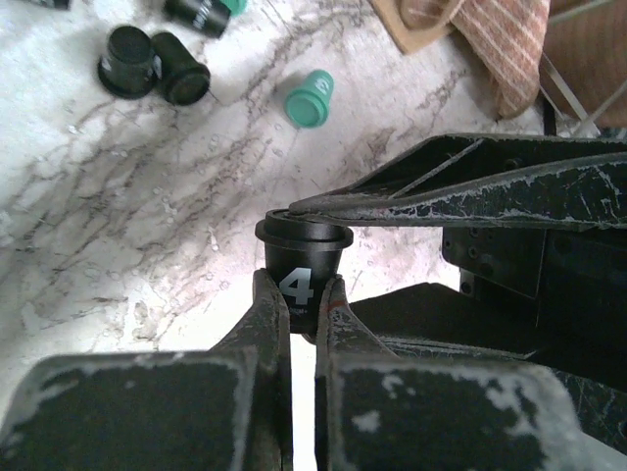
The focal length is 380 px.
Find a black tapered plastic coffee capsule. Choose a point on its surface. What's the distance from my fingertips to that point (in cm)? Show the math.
Where the fingertips would meet: pixel (297, 283), depth ≈ 15.0 cm
Black tapered plastic coffee capsule: pixel (124, 66), depth ≈ 23.1 cm
Forward = object depth - fingertip depth = 23.1 - 15.0 = 8.1 cm
Right of the fingertips ≈ -10.8 cm
Down from the fingertips ≈ -12.1 cm
Distance = sqrt(forward^2 + right^2 + down^2) = sqrt(8.1^2 + (-10.8)^2 + (-12.1)^2) = 18.1 cm
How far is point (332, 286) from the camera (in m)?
0.13
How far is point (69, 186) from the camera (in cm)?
23.9
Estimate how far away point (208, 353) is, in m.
0.04
